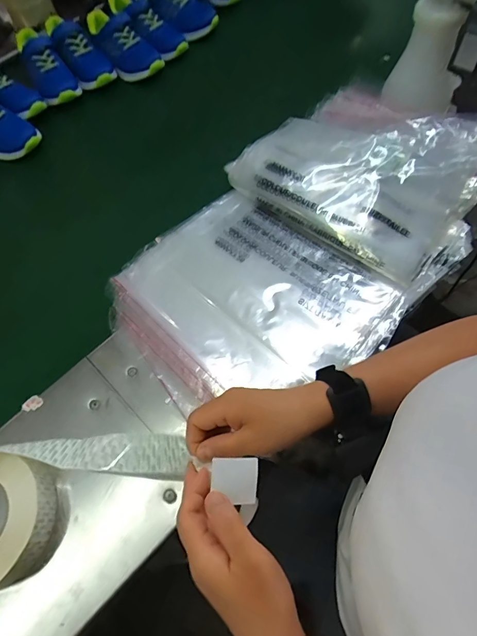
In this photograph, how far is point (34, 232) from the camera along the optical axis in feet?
2.511

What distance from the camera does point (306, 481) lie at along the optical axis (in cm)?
46.6

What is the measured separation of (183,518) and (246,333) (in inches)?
9.45

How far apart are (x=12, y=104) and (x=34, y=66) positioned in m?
0.103

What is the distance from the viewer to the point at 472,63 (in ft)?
1.943

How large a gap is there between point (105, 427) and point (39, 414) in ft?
0.300

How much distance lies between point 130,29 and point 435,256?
2.640 ft

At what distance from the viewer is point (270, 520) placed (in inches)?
17.91

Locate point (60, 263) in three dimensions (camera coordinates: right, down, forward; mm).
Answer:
(-368, -112, 787)

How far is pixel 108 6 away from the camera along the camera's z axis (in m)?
0.887

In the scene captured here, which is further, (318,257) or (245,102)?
(245,102)

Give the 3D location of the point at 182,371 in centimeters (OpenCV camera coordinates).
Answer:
(-7.0, 6.7, 47.5)

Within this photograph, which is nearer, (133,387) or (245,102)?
(133,387)

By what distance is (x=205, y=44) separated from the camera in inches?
35.92

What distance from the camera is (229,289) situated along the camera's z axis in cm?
51.5

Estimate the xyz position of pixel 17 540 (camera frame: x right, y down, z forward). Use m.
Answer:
(-0.224, 0.226, 0.387)

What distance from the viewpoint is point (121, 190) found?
707 mm

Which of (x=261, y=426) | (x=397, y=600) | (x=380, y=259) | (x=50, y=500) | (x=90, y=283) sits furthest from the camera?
(x=90, y=283)

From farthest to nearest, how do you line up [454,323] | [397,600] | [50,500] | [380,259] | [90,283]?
[90,283], [380,259], [50,500], [454,323], [397,600]

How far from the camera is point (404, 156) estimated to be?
51.3cm

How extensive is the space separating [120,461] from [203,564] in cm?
17.4

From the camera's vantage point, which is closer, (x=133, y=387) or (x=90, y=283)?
(x=133, y=387)

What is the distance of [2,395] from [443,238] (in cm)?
87.2
